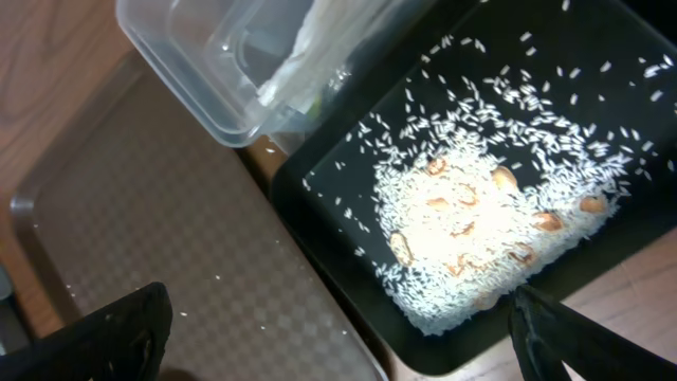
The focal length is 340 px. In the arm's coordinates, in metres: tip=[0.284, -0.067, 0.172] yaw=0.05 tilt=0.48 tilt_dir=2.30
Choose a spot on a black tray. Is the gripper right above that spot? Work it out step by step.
Black tray: at (603, 24)
Where the gripper would land: (407, 221)
Offset right in the picture ≈ 0.121 m
Offset up in the picture ≈ 0.133 m
Picture right, in the arm's axes = (cos(yaw), sin(yaw)) = (cos(0.05), sin(0.05)) = (0.999, 0.050)
Picture up, in the arm's axes = (-sin(yaw), cos(yaw)) = (-0.050, 0.999)
Move = offset right × picture right + offset up × picture up = 0.121 × (0.999, 0.050) + 0.133 × (-0.050, 0.999) = (0.114, 0.139) m
Target = tip + move = (0.284, -0.067) + (0.114, 0.139) = (0.398, 0.072) m
Distance to move = √(0.114² + 0.139²) = 0.180 m
Lined up (within 0.02 m)? 0.180 ≥ 0.02, so no
